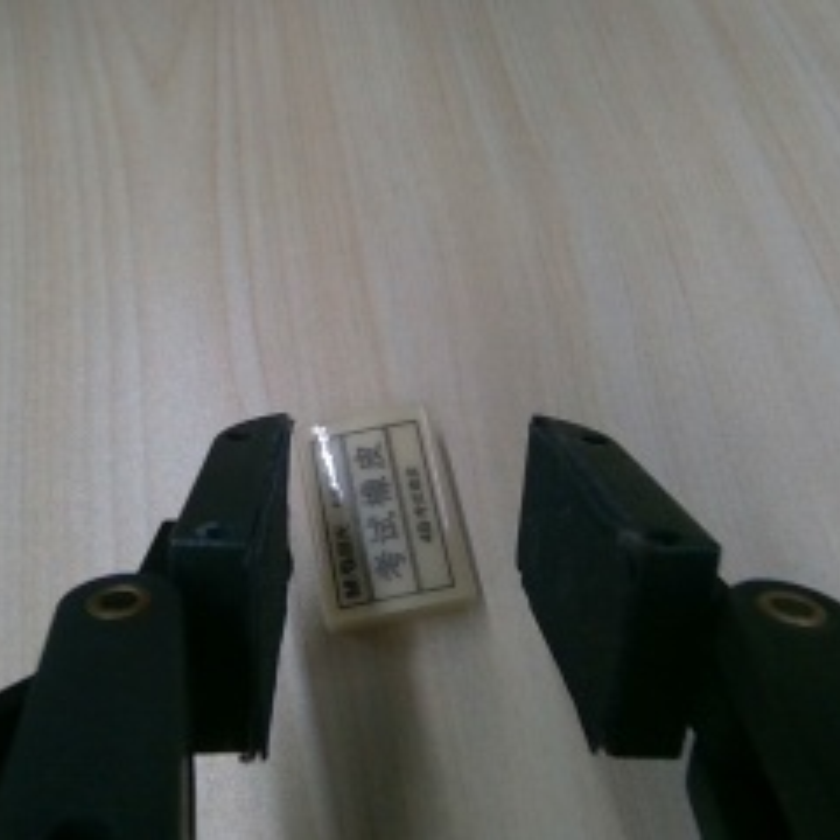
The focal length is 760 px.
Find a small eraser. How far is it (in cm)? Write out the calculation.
Pixel: (386, 530)
Edge pixels: (365, 414), (403, 617)
Apparent span = sqrt((403 - 365)^2 + (617 - 414)^2) = 207 px
True span: about 3.2 cm
Depth = focal length * true span / apparent span = 760 * 3.2 / 207 = 11.7 cm
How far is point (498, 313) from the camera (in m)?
0.14
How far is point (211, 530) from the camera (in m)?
0.07
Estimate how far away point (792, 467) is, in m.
0.13
